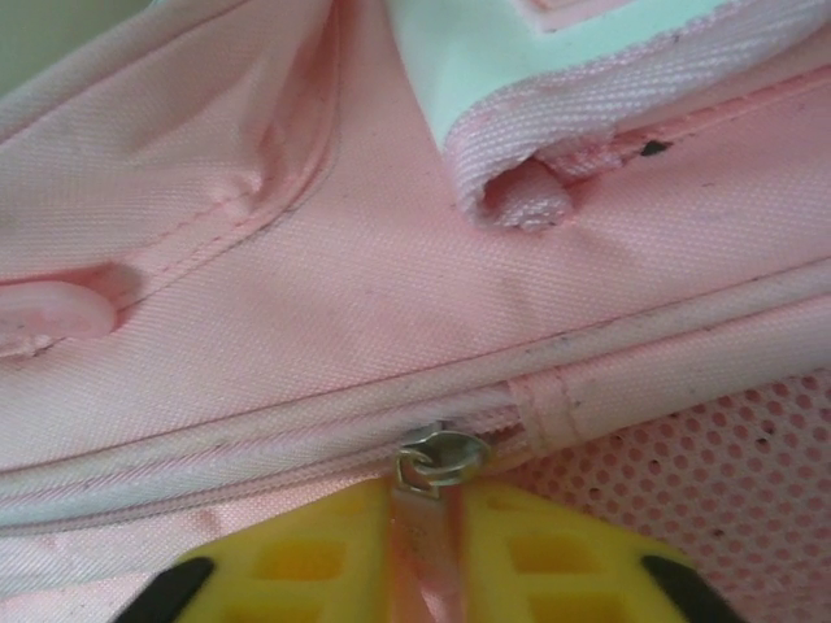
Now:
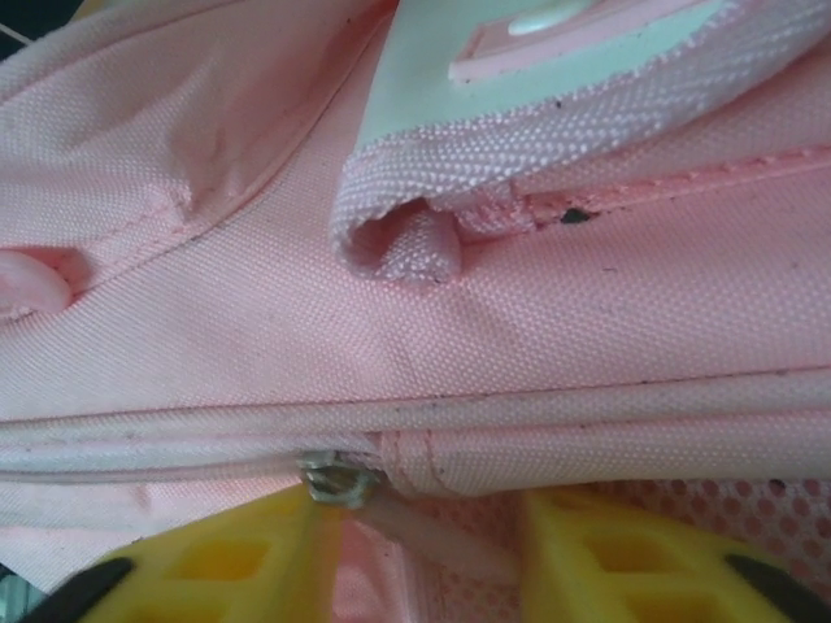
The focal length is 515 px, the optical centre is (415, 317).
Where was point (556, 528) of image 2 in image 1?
on the gripper
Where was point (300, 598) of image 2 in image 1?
on the gripper
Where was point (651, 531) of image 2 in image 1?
on the gripper
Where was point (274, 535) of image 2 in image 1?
on the gripper
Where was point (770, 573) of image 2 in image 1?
on the gripper
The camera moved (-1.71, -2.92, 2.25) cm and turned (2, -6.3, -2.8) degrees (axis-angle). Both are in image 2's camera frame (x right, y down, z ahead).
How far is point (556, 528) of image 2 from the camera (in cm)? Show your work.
Same point in image 1: it moves with the camera, so can't triangulate
Depth by eye ≈ 7.1 cm
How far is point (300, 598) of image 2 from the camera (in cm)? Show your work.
Same point in image 1: it moves with the camera, so can't triangulate
Depth by eye ≈ 6.9 cm
